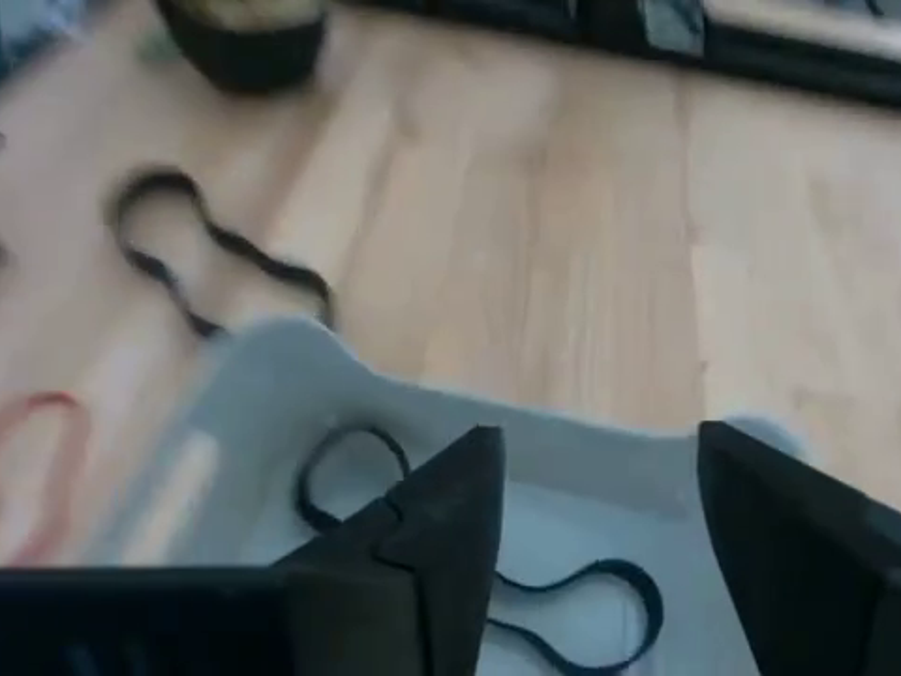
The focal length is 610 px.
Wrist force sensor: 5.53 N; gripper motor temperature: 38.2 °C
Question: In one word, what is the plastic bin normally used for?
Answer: Storage

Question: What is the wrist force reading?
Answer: 5.53 N

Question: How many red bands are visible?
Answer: There is one red band, at the left edge.

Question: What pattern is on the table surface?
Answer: It has a light wood grain with visible plank seams.

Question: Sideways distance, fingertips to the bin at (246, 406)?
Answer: Left 11 cm

